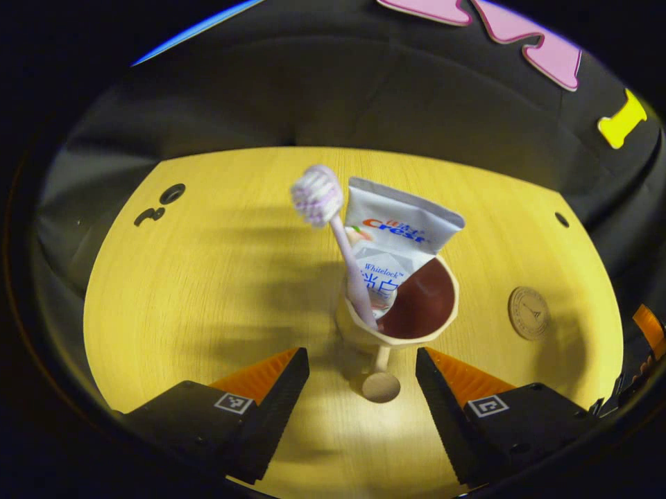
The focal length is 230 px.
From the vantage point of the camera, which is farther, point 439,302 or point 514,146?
point 514,146

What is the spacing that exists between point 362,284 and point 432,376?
75 mm

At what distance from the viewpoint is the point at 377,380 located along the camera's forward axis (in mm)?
105

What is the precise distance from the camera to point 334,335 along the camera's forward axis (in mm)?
208

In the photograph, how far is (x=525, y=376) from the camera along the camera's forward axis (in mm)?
158

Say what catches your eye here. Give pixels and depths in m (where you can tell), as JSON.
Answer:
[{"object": "round brown coaster", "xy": [528, 312], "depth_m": 0.209}, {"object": "pink-bristled toothbrush", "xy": [339, 239]}, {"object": "beige handled plastic cup", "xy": [401, 326]}]

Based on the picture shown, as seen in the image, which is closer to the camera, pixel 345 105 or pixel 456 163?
pixel 345 105

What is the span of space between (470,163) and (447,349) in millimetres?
423

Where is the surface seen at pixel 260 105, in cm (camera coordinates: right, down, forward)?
(-12.1, -24.7, 25.9)

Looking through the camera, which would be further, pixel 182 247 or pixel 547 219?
pixel 547 219

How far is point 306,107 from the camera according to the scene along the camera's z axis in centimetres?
27.2

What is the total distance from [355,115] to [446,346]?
384mm

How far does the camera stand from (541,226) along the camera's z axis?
32.2 centimetres

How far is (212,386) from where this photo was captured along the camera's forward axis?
8.3 cm

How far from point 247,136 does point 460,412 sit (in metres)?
0.460

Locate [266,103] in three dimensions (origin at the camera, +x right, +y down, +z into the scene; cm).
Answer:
(-11.2, -24.8, 25.7)

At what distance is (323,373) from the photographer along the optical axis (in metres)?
0.184

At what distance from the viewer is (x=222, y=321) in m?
0.208
